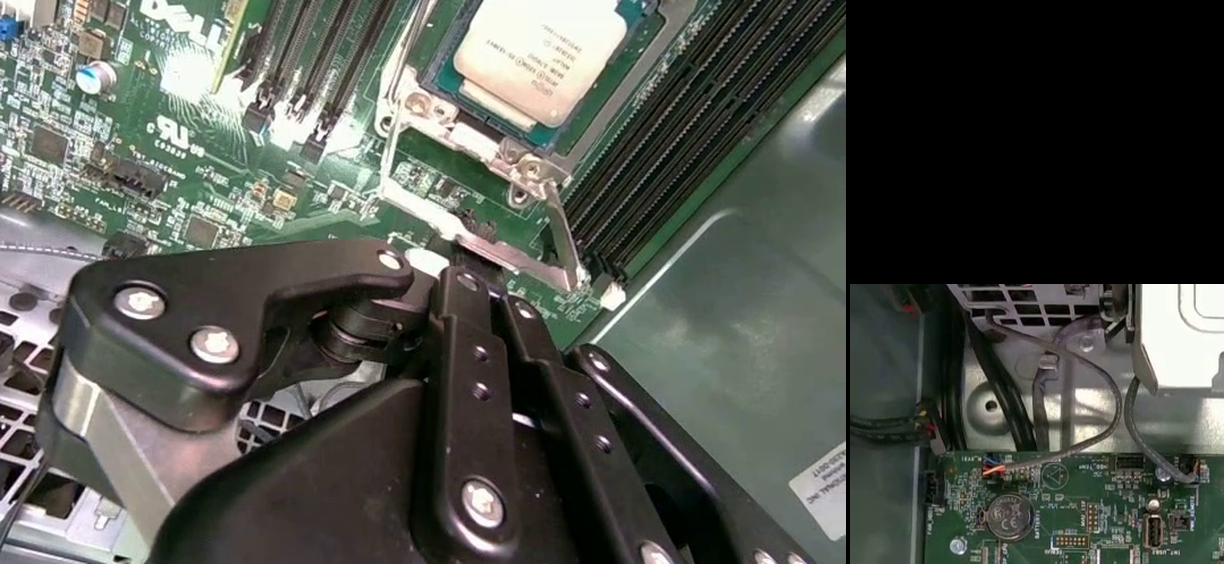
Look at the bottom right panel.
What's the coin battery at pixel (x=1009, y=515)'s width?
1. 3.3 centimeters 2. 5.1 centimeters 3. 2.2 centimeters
3. 2.2 centimeters
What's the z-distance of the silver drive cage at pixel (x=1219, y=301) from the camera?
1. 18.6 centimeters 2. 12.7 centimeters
2. 12.7 centimeters
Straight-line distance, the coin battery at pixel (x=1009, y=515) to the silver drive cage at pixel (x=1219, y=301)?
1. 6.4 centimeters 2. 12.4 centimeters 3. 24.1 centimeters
2. 12.4 centimeters
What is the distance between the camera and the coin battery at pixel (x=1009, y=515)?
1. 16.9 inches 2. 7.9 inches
2. 7.9 inches
